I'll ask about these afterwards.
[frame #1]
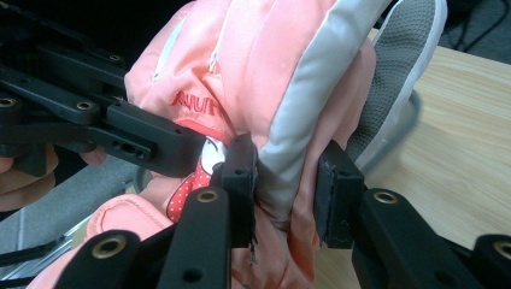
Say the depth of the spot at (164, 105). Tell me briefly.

About 9.9 centimetres.

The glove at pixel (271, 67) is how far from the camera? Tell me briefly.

Somewhere near 7.7 centimetres.

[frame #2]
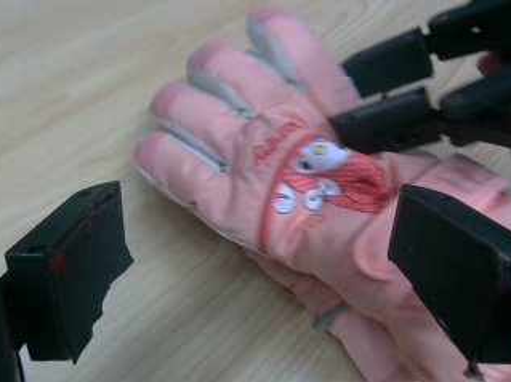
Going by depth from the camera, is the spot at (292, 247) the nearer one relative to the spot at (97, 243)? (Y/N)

N

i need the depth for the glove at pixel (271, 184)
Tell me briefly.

About 14.7 centimetres.

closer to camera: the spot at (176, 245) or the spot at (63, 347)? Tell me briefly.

Should be the spot at (63, 347).

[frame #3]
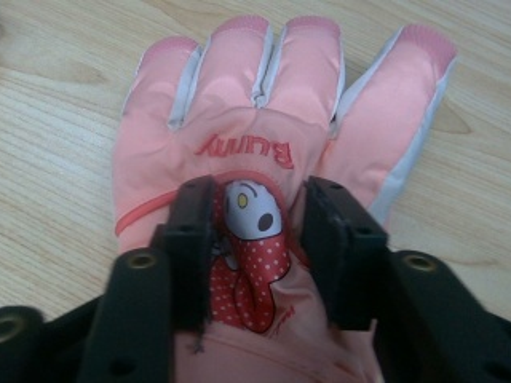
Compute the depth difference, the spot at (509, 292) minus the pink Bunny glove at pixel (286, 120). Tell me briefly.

It's 4.7 centimetres farther away.

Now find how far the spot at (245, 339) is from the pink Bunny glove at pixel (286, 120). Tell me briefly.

The distance is about 5.9 centimetres.

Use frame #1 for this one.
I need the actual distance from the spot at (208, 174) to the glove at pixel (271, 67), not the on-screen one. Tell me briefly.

roughly 4.3 centimetres

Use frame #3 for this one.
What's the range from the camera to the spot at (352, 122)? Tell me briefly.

The depth is 10.9 centimetres.

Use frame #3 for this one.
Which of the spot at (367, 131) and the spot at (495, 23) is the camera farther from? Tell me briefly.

The spot at (495, 23) lies farther out.

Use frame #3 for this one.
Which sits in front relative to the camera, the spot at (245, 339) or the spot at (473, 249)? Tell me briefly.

Should be the spot at (245, 339).

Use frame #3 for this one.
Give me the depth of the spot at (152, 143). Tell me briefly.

It's about 9.8 centimetres away.

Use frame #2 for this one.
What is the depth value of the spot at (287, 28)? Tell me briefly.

Estimated at 17.3 centimetres.

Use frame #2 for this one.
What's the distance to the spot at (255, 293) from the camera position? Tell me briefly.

19.0 centimetres from the camera.

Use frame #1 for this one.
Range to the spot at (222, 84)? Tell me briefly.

Its depth is about 9.5 centimetres.

